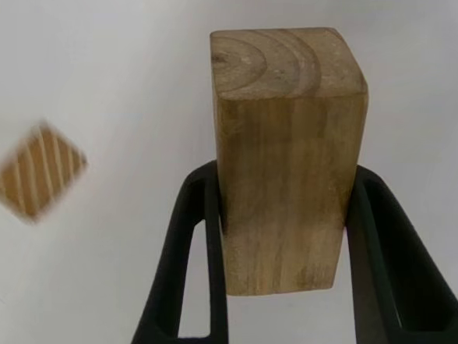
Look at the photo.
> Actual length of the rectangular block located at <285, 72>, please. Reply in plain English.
I'd put the rectangular block located at <285, 72> at 62 mm.
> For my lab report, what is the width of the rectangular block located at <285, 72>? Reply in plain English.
28 mm wide.
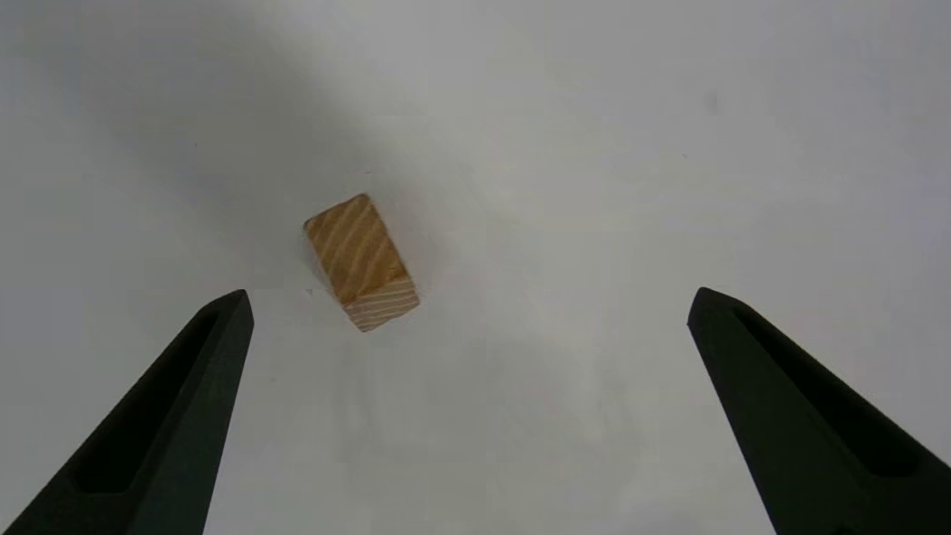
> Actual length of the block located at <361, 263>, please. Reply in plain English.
I'd put the block located at <361, 263> at 46 mm.
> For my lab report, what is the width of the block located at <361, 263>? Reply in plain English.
25 mm wide.
